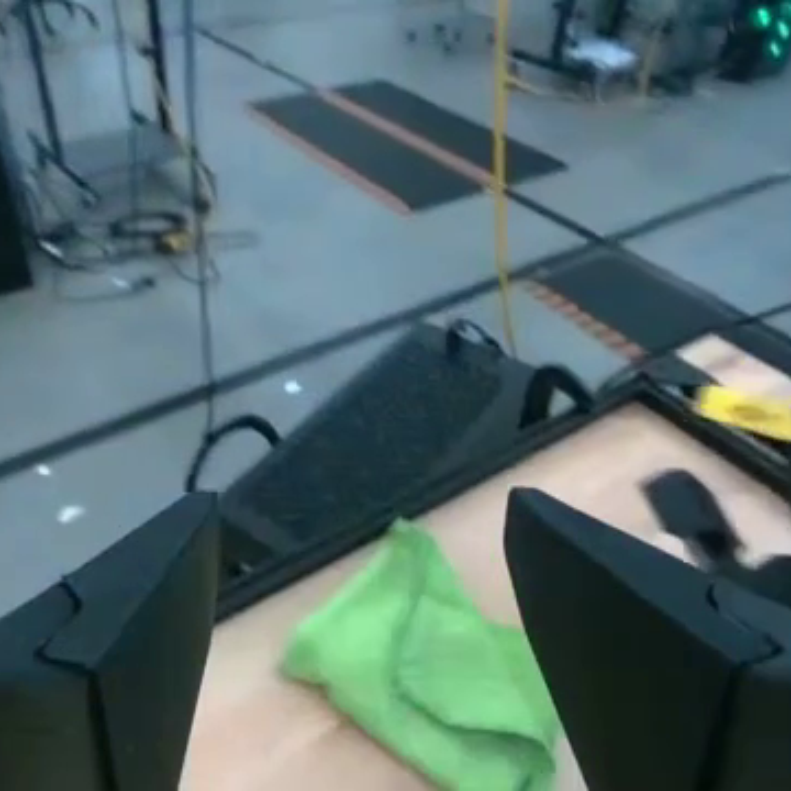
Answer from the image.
Looking through the gripper camera, what's the vertical distance between the gripper's aim line and the cloth at (425, 671)? Answer: 28.8 centimetres down
With respect to the gripper, is the cloth at (425, 671) located on the left or on the right? Answer: Right
i need the depth for the cloth at (425, 671) Answer: ~49.1 centimetres
